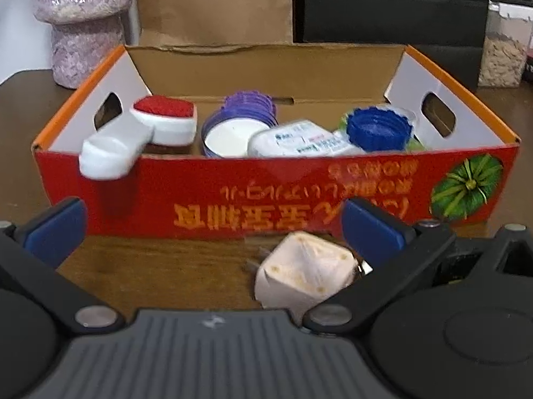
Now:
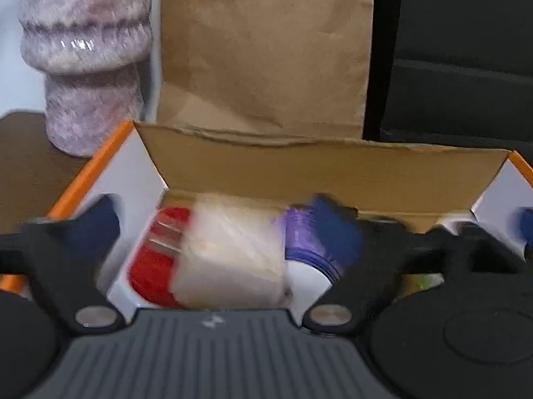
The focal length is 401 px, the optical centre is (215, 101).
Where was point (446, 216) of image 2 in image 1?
[364, 101]
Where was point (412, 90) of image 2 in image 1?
[323, 10]
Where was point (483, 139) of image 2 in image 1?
[388, 45]
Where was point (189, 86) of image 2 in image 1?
[161, 29]
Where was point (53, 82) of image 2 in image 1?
[60, 32]
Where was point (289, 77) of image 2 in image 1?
[234, 12]
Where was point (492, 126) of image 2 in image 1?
[394, 34]
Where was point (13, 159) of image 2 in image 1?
[28, 98]
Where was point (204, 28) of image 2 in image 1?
out of view
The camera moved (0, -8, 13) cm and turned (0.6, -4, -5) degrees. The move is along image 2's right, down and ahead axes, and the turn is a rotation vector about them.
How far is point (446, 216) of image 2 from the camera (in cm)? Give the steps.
In image 1: (364, 101)
Lens distortion: too large to triangulate
Depth by eye ~ 30.2 cm
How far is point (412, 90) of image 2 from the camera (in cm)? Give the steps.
In image 1: (323, 10)
Lens distortion: too large to triangulate
Depth by eye ~ 31.0 cm
